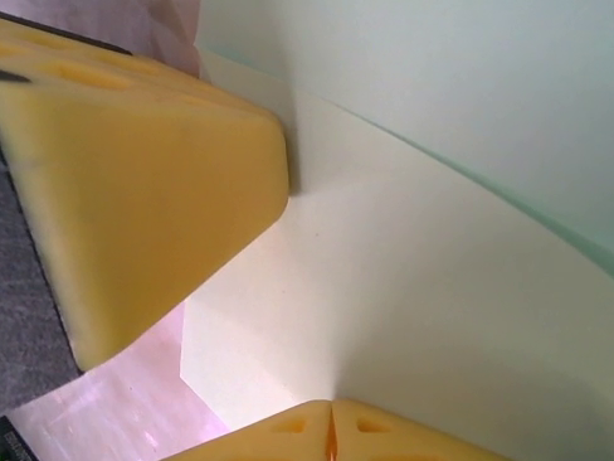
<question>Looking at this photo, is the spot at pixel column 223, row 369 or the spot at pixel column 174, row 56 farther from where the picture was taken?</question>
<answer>The spot at pixel column 223, row 369</answer>
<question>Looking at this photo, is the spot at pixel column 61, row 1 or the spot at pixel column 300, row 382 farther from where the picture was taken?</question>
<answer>The spot at pixel column 61, row 1</answer>
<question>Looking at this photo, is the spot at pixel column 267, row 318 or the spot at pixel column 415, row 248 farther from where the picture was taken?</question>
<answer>The spot at pixel column 267, row 318</answer>
